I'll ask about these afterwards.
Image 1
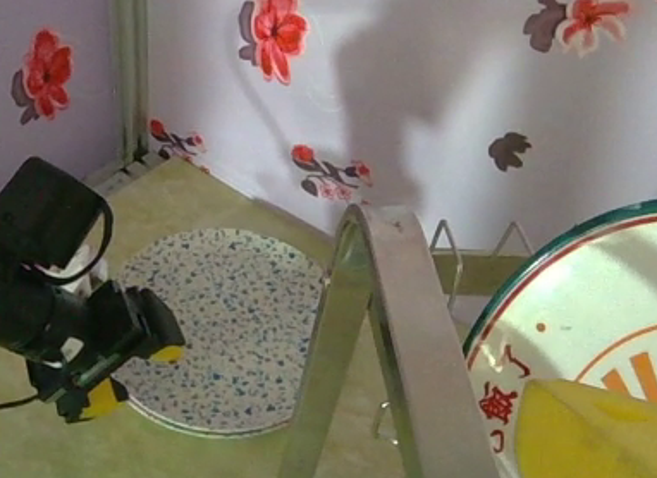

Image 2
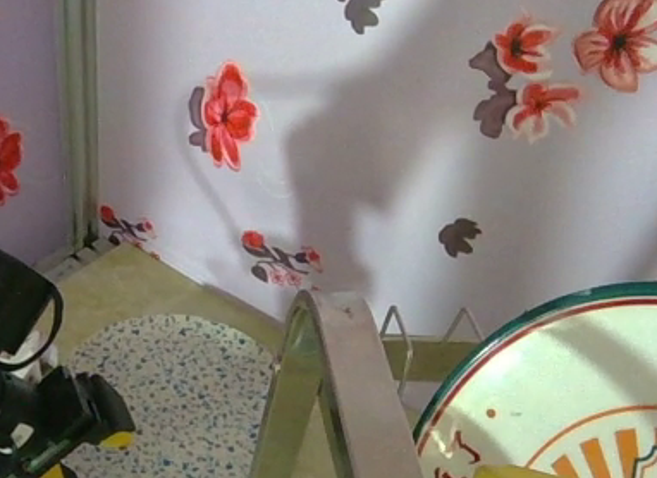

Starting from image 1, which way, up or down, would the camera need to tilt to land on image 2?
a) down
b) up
b)
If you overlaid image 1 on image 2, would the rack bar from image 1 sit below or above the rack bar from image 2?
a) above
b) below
a)
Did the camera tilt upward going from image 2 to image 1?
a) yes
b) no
b)
